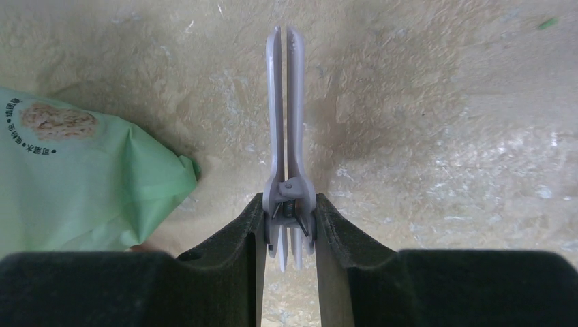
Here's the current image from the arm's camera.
How much distance separates the camera from the spot at (71, 159)? (Unit: m) Format: JSON
=> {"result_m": 0.169}
How much distance separates the camera from the spot at (544, 291)? (Unit: m) Format: JSON
=> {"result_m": 0.031}
How much distance separates the camera from the spot at (257, 103)? (Unit: m) Format: JSON
=> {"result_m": 0.181}
How much distance separates the camera from the spot at (335, 98)? (Unit: m) Format: JSON
=> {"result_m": 0.163}
